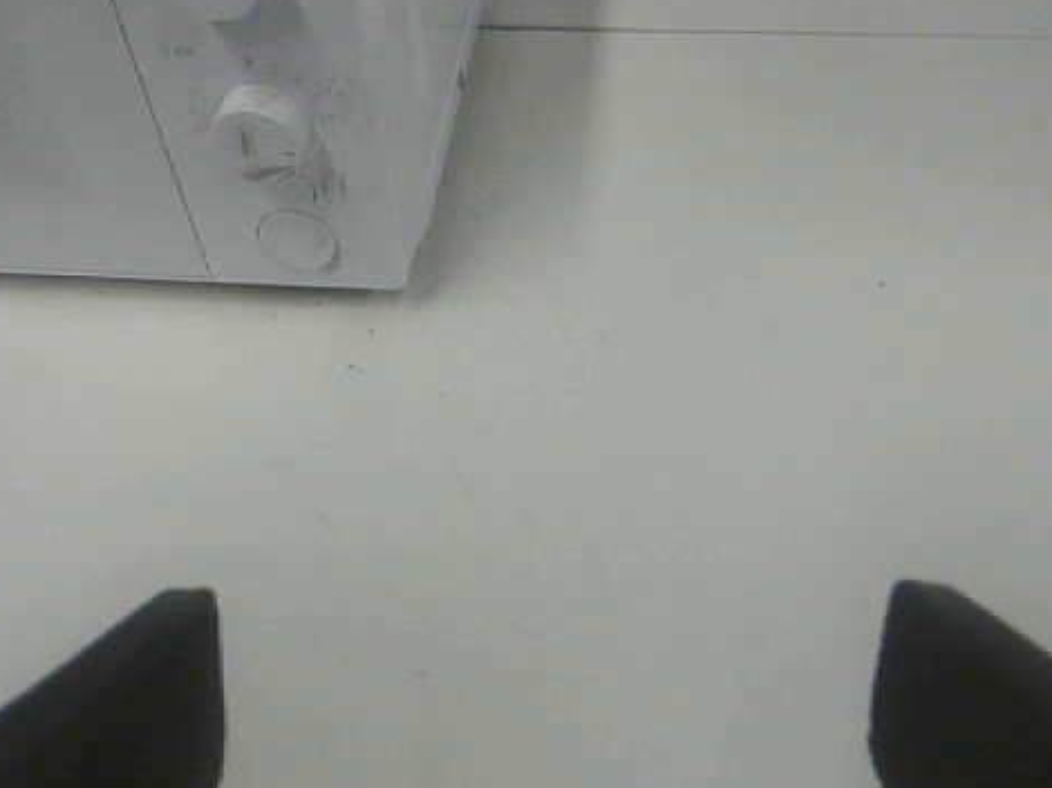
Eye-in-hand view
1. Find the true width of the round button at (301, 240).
I'd say 3.5 cm.
